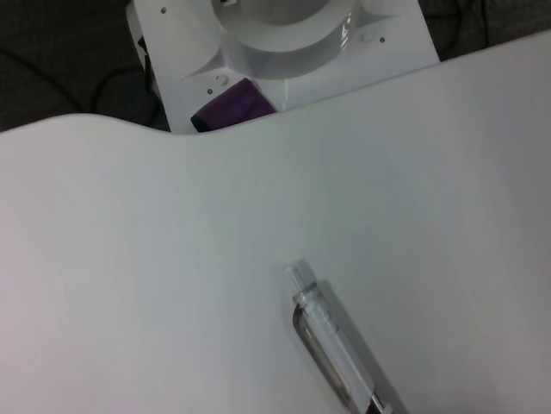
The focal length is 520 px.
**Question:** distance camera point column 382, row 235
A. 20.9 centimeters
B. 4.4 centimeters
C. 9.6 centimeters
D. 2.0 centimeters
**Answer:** A

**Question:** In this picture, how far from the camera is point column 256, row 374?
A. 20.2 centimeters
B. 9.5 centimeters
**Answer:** A

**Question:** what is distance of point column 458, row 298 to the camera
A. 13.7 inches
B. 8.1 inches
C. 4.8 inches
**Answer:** B

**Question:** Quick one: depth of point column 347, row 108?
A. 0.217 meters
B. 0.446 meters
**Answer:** A

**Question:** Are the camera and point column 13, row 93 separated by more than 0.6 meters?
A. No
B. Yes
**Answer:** B

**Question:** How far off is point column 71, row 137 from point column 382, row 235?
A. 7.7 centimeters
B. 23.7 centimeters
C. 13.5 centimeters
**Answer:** C

